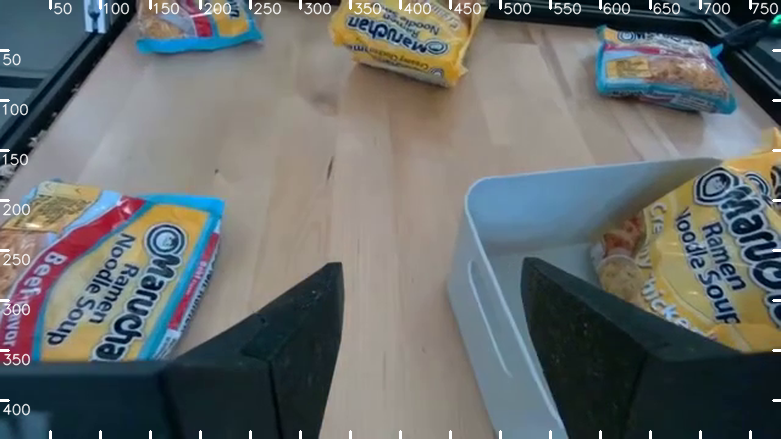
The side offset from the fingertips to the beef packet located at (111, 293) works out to 16.2 cm left.
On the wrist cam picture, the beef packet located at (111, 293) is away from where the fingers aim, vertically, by 5.6 cm down.
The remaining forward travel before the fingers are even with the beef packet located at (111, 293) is 9.0 cm.
